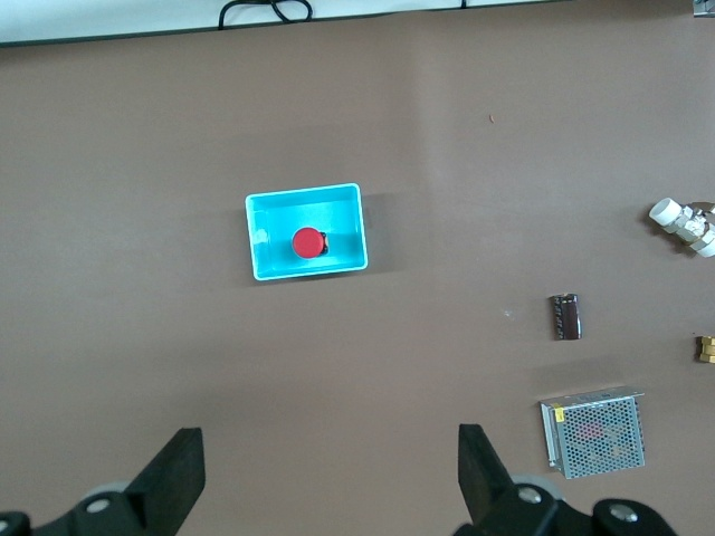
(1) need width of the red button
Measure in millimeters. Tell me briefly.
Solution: It measures about 40 mm.
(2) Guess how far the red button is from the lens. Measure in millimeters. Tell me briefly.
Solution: Somewhere near 540 mm.
